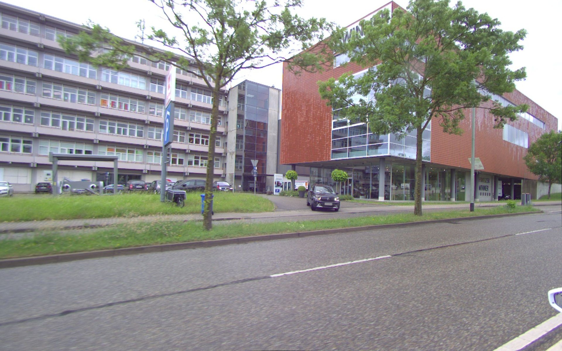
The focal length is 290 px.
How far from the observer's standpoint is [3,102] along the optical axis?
4124cm

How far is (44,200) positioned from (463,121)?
41.2 meters

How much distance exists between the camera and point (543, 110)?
5845cm

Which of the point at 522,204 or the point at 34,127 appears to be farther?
the point at 34,127

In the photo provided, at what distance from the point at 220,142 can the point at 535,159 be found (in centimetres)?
5199

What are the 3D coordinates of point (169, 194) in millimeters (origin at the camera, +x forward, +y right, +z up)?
(16430, -6453, -904)

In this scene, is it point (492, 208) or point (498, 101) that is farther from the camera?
point (492, 208)

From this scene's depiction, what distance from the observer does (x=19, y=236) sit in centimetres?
724

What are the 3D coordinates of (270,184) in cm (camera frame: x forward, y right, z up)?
(5586, -257, -134)

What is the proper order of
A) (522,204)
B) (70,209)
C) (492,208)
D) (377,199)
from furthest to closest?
(377,199) > (522,204) > (492,208) > (70,209)

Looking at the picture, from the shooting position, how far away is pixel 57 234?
6691 mm

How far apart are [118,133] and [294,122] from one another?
32.6 m

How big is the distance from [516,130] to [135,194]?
57.6 m

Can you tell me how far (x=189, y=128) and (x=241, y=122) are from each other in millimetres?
11879

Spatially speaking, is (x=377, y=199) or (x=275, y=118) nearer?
(x=377, y=199)

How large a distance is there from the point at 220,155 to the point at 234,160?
364cm

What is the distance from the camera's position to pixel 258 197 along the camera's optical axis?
20.8 m

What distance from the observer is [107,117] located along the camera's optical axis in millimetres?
48856

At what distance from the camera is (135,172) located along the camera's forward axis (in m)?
51.5

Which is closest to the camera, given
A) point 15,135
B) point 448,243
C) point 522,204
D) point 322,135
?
point 448,243

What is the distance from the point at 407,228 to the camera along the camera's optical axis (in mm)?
10290

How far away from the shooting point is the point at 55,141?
44.8 metres

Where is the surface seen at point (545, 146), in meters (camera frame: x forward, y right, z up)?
(39.64, 36.07, 4.12)
